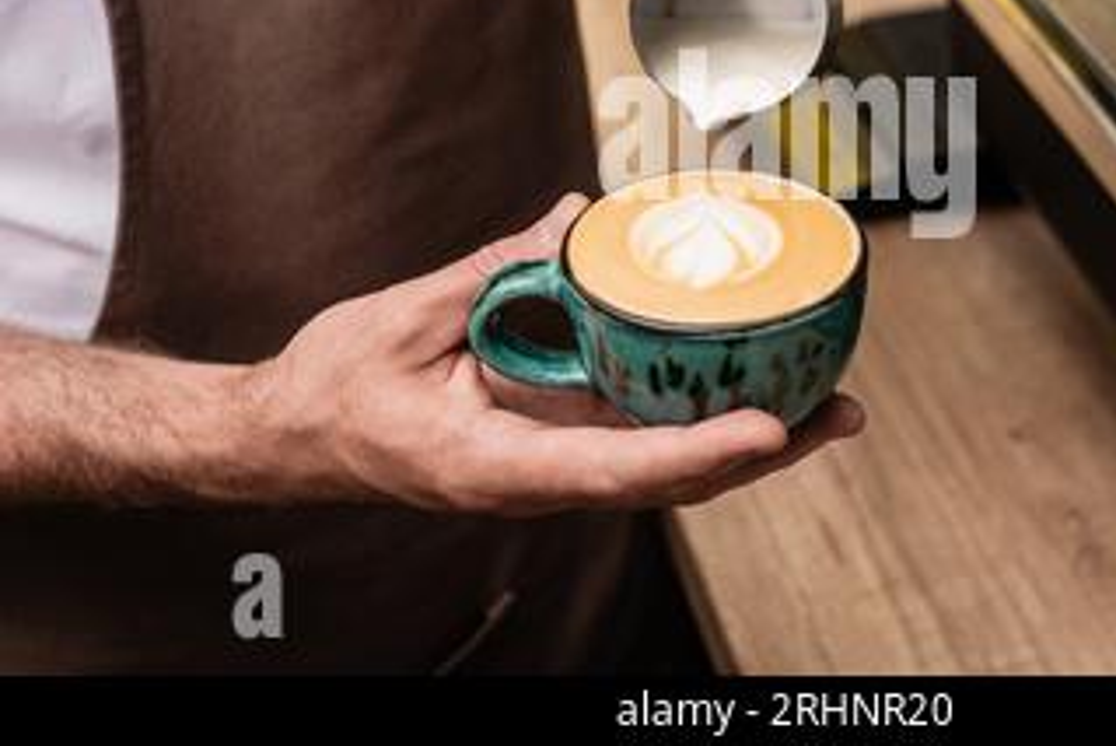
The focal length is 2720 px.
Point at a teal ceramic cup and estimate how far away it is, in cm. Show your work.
Pixel: (673, 351)
Edge pixels: (470, 337), (844, 365)
Size in pixels = sqrt((844 - 470)^2 + (365 - 337)^2) = 375 px
True size ≈ 12.3 cm
Distance from the camera = focal length * true size / size in pixels = 2720 * 12.3 / 375 = 89.2 cm
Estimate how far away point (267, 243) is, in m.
1.11
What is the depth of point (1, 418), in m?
1.00
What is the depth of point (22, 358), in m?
1.00
